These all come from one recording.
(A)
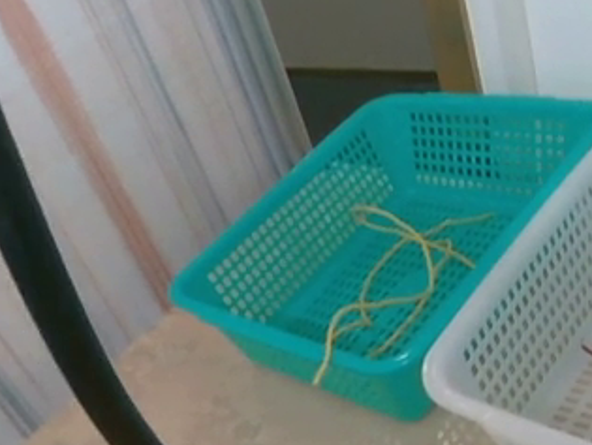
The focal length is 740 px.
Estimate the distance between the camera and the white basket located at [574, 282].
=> roughly 23.1 inches
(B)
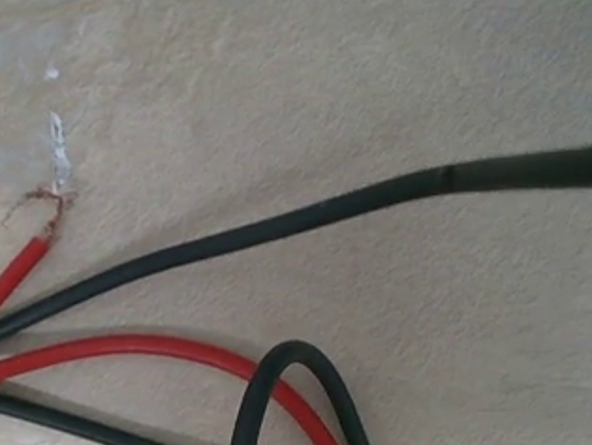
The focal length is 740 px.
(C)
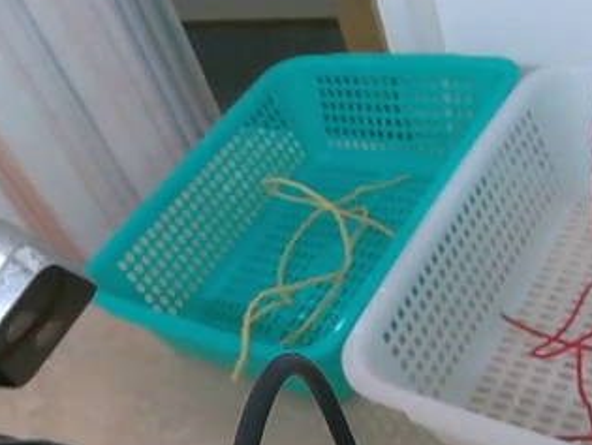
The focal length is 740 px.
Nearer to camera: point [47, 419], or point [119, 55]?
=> point [47, 419]
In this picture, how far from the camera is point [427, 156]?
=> roughly 29.1 inches
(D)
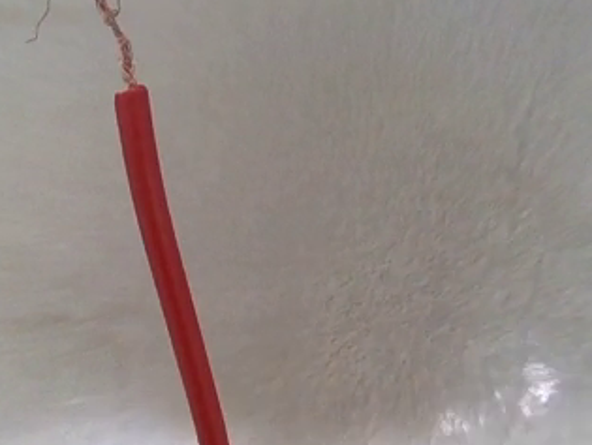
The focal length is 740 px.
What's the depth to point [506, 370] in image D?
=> roughly 4.4 inches
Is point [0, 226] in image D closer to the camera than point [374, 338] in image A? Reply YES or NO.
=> YES
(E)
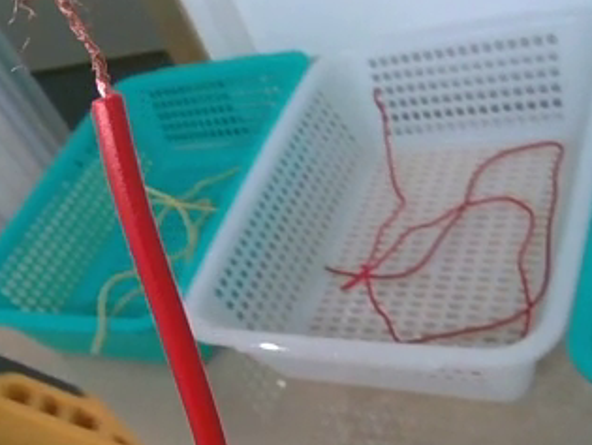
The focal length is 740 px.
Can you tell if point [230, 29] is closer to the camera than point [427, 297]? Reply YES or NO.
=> NO
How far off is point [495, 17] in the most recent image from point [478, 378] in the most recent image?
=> roughly 15.3 inches
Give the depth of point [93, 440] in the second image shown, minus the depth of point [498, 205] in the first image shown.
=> -25.4 inches
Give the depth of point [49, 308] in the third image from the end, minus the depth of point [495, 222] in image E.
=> -16.3 inches
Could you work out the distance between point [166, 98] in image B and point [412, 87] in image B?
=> roughly 1.5 inches
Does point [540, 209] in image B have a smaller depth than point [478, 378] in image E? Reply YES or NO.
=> YES
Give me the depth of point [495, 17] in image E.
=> roughly 28.5 inches
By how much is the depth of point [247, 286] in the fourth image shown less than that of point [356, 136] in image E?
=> 24.7 inches
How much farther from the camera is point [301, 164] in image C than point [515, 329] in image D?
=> 27.3 inches
